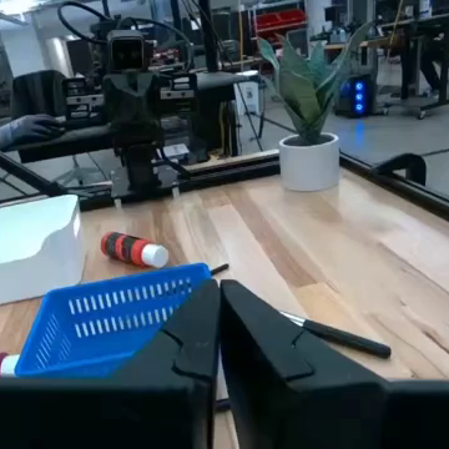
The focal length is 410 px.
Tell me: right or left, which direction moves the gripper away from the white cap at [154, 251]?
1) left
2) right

2) right

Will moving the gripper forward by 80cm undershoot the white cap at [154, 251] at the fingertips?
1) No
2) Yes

1) No

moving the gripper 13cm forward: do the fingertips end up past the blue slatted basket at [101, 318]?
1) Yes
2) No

2) No

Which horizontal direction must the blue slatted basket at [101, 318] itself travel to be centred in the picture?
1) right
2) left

1) right

